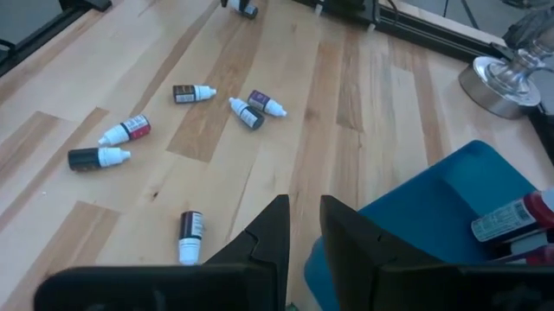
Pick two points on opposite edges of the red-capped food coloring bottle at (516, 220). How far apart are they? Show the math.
True span ≈ 3.4 cm
Edge pixels: (510, 202), (521, 235)
Apparent span = sqrt((521 - 510)^2 + (235 - 202)^2) = 35 px
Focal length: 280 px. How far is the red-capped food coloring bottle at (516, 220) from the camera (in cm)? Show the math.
Depth = focal length * true span / apparent span = 280 * 3.4 / 35 = 27.2 cm
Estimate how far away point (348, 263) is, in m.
0.075
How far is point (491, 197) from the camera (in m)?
0.320
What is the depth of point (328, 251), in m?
0.093
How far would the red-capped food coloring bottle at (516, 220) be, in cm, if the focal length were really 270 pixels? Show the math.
Depth = focal length * true span / apparent span = 270 * 3.4 / 35 = 26.2 cm
